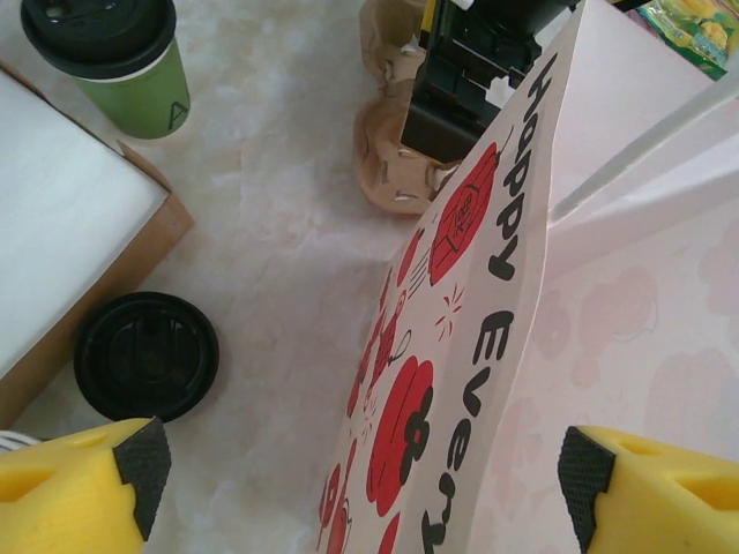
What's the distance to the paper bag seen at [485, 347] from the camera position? 114 mm
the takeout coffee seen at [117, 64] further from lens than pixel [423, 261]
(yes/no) Yes
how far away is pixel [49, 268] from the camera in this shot 305 mm
